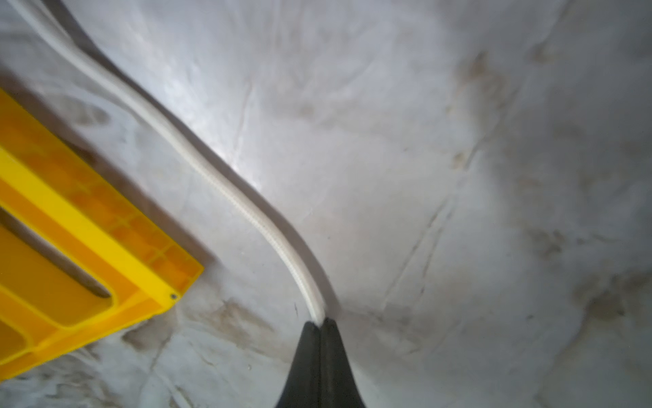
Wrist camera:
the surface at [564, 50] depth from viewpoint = 5.9cm.
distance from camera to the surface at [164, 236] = 8.6cm.
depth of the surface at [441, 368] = 10.2cm.
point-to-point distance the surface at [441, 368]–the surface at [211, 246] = 11.1cm.
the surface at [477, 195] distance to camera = 7.4cm.
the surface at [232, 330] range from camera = 10.5cm.
